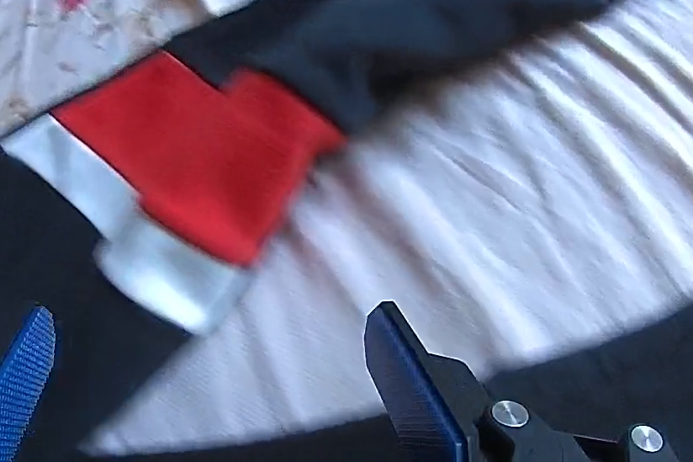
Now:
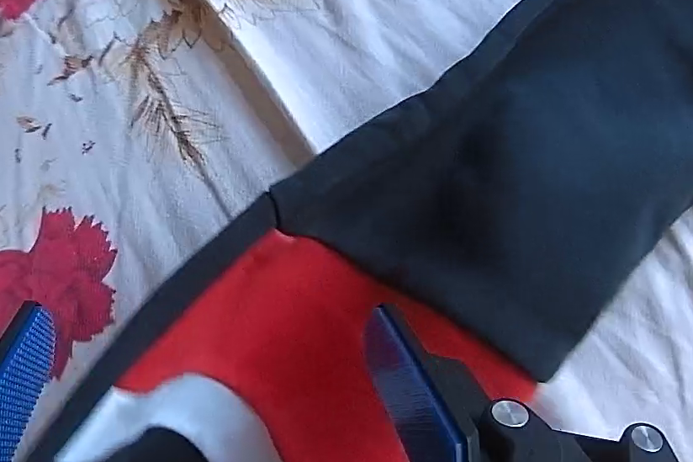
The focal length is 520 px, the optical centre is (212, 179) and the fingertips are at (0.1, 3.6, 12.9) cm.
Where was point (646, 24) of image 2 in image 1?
out of view
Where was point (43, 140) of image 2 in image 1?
[72, 75]
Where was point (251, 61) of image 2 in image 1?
[205, 3]
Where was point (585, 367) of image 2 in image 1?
[424, 173]
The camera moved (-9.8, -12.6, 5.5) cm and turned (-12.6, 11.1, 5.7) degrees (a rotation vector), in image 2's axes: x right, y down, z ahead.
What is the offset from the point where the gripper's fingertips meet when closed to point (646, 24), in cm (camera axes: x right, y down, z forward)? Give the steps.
Match in image 1: out of view, so can't triangulate
Depth: about 15.8 cm
Right of the camera: about 18.7 cm
Down from the camera: about -6.7 cm
From the fingertips = (right, down, depth) - fingertips = (18.7, -6.7, 15.8) - (0.1, 3.6, 12.9) = (18.6, -10.3, 2.9) cm
Between the fingers? no
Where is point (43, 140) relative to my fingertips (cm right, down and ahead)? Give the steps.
Match in image 1: (72, 75)
Lens distortion: small
Without the rotation = (72, 75) rotated by (12.6, -11.1, -5.7) degrees = (-77, -43)
Shift in y = -43 - 140 = -183 px
Pixels from centre = -43 - 179 = -222 px
Depth = (focal length * move down - pixels from centre * move ahead) / shift = (520 * (-12.6) - (-222) * 5.5) / (-183) = (-6552 - (-1221)) / (-183) = -5331 / (-183) = 29.1 cm
Right of the camera: about -9.8 cm
Down from the camera: about -2.2 cm
From the fingertips = (right, down, depth) - fingertips = (-9.8, -2.2, 29.1) - (0.1, 3.6, 12.9) = (-9.9, -5.8, 16.2) cm
Between the fingers? no
